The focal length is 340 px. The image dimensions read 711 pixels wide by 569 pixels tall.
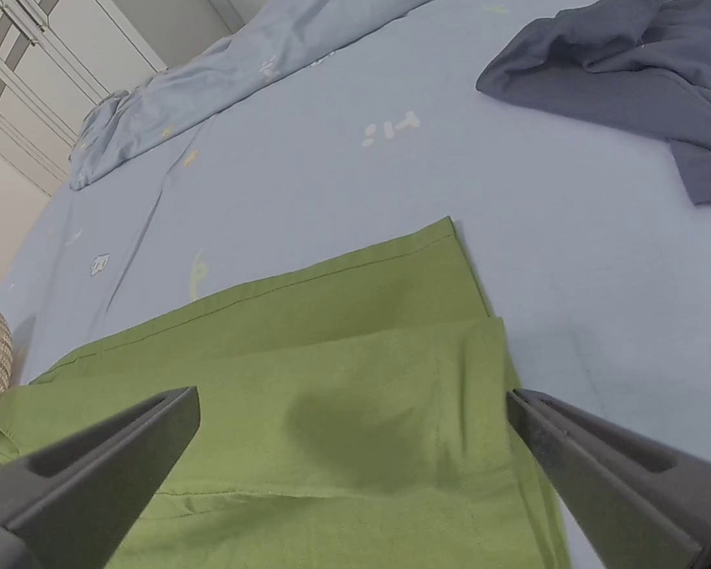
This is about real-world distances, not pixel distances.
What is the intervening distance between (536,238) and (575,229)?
0.021 metres

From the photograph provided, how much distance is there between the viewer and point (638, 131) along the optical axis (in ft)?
0.499

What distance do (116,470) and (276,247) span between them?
196 millimetres

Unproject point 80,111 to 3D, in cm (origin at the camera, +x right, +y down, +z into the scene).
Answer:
(-122.5, -71.6, 107.4)

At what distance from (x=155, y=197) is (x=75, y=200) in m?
0.517

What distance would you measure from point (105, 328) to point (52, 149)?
1.818 m

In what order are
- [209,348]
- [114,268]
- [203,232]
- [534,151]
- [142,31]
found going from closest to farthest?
[534,151], [209,348], [203,232], [114,268], [142,31]

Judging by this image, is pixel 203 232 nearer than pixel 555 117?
No

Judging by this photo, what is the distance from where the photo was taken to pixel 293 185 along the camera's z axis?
0.890ft

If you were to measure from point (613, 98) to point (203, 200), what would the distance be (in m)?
0.373

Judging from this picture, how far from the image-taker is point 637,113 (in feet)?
0.494

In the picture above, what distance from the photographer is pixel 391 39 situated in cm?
34.6

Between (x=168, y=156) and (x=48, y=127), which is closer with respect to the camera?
(x=168, y=156)

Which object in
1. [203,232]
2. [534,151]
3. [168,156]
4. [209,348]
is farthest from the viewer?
[168,156]

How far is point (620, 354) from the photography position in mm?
120

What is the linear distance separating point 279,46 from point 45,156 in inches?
73.74

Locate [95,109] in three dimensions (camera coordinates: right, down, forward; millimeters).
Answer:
(-815, -514, 777)

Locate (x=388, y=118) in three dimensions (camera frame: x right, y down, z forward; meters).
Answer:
(0.029, -0.141, 0.263)

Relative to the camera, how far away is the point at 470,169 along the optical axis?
200mm

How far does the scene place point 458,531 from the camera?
0.110m

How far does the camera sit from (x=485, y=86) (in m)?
0.218

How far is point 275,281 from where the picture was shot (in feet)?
0.727
